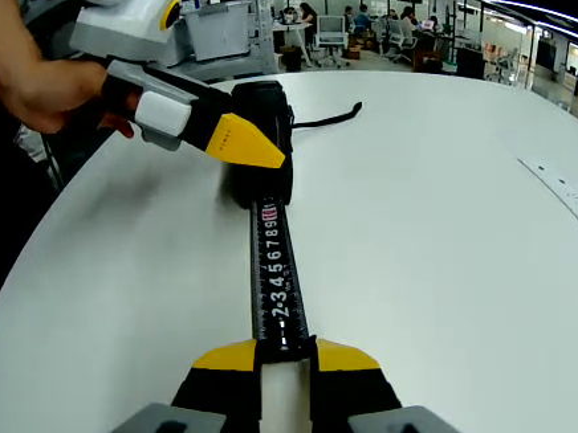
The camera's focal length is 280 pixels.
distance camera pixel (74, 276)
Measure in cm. 16.7
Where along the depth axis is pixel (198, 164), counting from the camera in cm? 27.7
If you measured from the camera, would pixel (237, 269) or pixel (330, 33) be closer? pixel (237, 269)
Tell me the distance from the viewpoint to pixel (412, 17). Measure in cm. 389.1
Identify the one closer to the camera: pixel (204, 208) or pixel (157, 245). pixel (157, 245)
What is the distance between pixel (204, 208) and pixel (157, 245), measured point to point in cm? 5.0
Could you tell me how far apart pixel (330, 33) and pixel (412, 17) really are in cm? 215.2
